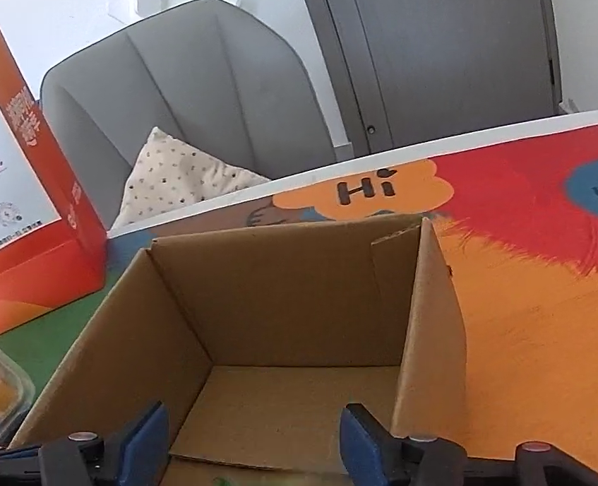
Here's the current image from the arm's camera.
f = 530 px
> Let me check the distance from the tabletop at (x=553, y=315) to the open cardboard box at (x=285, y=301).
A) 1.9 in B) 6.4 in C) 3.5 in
B
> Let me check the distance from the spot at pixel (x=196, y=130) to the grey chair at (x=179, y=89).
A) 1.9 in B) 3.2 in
B
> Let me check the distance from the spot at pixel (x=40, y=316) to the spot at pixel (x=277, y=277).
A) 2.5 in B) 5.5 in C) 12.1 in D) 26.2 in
C
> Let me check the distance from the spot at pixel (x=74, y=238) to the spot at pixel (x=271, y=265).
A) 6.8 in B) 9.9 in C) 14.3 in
B
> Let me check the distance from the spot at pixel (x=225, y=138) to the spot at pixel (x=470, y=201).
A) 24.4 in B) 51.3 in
A
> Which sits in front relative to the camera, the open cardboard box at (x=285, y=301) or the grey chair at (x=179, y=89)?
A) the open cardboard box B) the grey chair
A
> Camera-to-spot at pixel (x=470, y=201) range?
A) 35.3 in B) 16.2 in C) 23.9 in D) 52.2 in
B
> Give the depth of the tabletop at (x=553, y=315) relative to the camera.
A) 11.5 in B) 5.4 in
A
